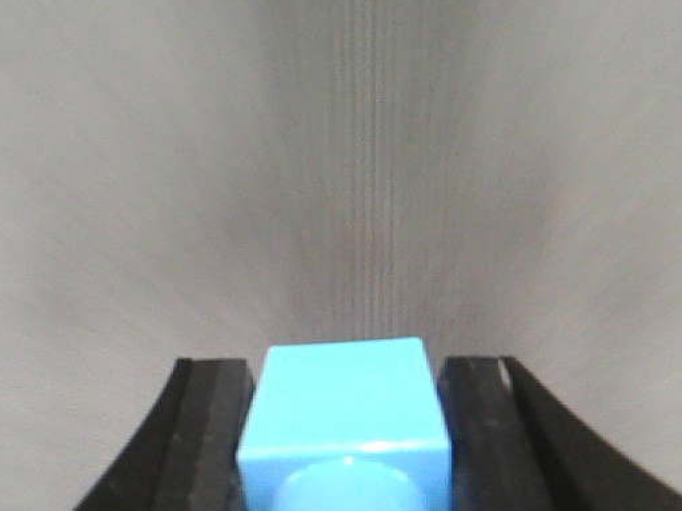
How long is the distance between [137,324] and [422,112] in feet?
0.29

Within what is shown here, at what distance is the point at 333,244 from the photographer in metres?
0.16

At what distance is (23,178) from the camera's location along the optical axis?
159mm

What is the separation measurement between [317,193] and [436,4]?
50 mm

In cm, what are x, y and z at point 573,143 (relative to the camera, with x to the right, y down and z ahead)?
(5.4, -2.6, 15.3)

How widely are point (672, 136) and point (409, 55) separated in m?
0.06

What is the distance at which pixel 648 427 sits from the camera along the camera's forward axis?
180 mm

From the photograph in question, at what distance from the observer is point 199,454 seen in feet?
0.28

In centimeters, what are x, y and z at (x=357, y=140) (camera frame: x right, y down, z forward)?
(0.4, -2.7, 15.2)

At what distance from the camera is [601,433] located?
0.18 metres

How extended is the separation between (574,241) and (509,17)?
5.6 centimetres

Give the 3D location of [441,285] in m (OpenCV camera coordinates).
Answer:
(0.025, 0.007, 0.165)

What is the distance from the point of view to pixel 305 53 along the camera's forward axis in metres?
0.15

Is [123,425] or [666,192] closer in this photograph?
[666,192]

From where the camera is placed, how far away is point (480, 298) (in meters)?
0.17

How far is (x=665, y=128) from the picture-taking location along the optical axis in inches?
5.98

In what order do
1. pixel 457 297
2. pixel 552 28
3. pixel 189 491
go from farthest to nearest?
pixel 457 297 → pixel 552 28 → pixel 189 491

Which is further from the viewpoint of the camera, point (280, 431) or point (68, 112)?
point (68, 112)

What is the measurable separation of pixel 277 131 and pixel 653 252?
0.316 ft

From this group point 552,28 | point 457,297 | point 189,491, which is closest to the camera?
point 189,491

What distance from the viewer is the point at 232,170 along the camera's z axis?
0.15 metres

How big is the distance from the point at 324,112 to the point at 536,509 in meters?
0.10

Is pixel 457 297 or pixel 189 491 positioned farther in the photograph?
pixel 457 297
